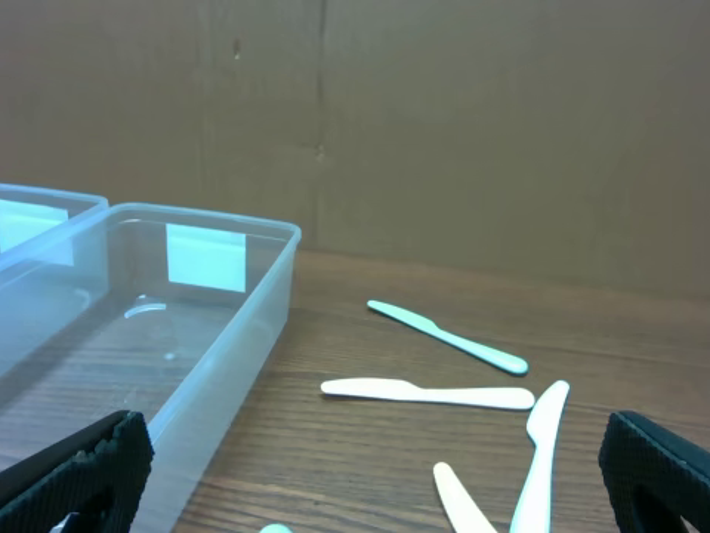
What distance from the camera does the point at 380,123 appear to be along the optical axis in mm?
574

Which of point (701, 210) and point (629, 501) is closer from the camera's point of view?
point (629, 501)

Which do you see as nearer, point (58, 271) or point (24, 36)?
point (58, 271)

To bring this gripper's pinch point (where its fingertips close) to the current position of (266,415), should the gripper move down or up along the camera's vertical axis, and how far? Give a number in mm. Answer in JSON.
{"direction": "down", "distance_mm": 78}

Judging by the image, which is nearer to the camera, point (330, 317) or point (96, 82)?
point (330, 317)

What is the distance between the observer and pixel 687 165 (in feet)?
1.792

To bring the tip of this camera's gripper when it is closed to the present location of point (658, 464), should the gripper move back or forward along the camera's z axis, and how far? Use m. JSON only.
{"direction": "back", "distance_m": 0.019}

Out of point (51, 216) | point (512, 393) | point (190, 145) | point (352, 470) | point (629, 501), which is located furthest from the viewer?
point (190, 145)

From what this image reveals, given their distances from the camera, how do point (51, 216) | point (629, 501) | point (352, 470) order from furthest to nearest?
point (51, 216) > point (352, 470) > point (629, 501)

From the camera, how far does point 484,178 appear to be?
1.917 feet

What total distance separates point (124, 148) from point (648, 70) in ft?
2.078

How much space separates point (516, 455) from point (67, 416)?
0.326 meters

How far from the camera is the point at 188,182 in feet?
2.086

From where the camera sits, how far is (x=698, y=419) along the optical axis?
0.390 meters

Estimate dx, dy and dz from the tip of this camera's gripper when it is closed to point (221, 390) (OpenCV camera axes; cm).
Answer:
(-8.7, 4.3, 20.9)

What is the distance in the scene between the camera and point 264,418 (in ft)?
1.191

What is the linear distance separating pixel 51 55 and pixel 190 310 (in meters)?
0.375

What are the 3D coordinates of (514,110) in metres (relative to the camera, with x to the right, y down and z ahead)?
(0.184, -0.181, 0.548)

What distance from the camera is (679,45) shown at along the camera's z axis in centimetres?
49.8

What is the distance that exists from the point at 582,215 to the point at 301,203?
35.6cm

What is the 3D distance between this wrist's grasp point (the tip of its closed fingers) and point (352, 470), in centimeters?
25.0

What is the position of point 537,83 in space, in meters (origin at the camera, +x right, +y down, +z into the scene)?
(0.206, -0.206, 0.533)

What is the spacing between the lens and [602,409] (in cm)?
39.6

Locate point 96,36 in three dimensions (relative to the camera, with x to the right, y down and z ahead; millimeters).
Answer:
(-305, -272, 571)

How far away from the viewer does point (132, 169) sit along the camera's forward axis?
63.7 cm

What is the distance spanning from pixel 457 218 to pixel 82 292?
425 millimetres

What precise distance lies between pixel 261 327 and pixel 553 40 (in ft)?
1.427
